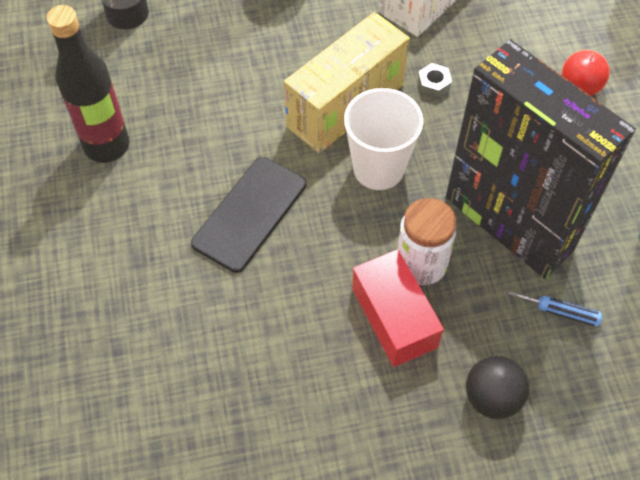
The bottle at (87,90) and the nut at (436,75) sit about 0.457m from each other.
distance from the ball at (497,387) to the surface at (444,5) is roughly 0.578m
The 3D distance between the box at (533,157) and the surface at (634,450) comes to 0.331m.
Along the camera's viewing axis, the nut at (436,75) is 1.201m out.
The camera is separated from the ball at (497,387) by 0.928m.
